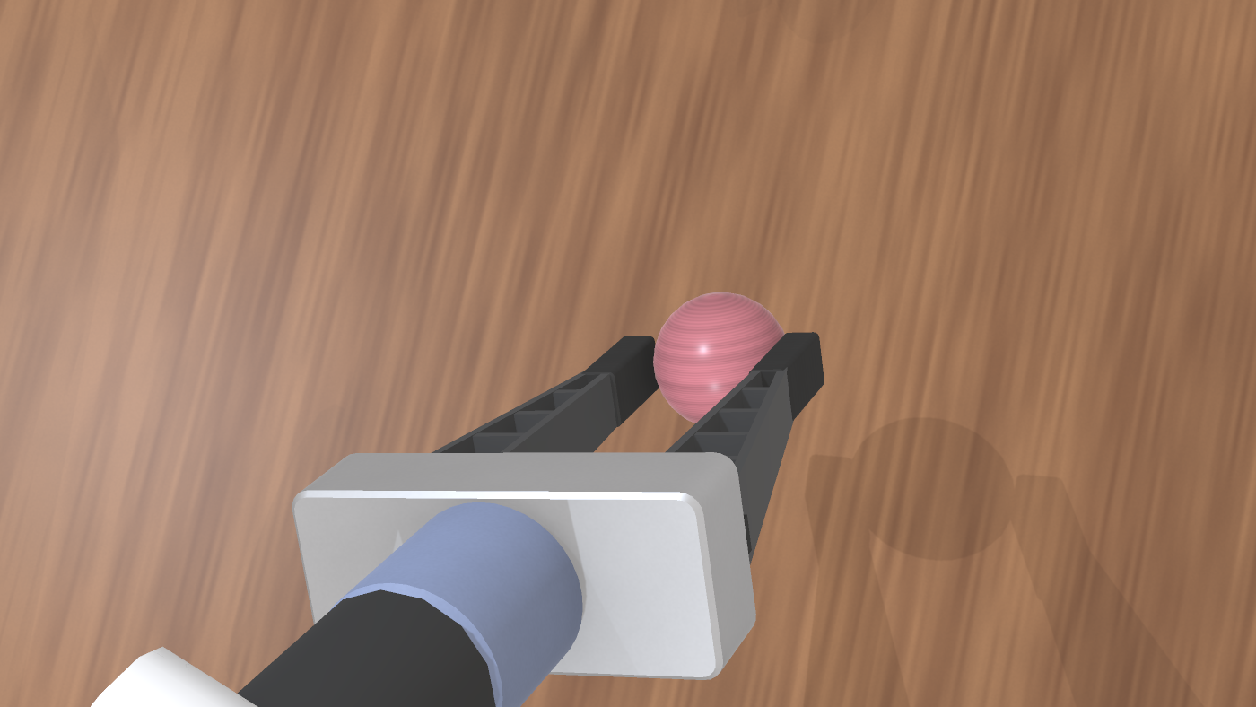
**Question:** So how far away from us is the ball @ 710,350 in this picture in centimetres? A rough figure will do. Spell it out.
**Answer:** sixty centimetres

**Question:** So how far away from us is the surface at 963,475 in this picture in centimetres? A rough figure will do. Spell it out.
**Answer:** seventy-two centimetres

**Question:** So how far away from us is the surface at 713,361 in this picture in centimetres? A rough figure will do. Spell it out.
**Answer:** sixty centimetres

**Question:** So how far away from us is the surface at 680,4 in this picture in centimetres? A rough figure will do. Spell it out.
**Answer:** seventy-five centimetres

**Question:** So how far away from us is the surface at 572,447 in this picture in centimetres? A rough figure will do. Spell it out.
**Answer:** fifty-seven centimetres

**Question:** So how far away from us is the surface at 744,332 in this picture in centimetres? A rough figure will do. Spell it out.
**Answer:** sixty centimetres

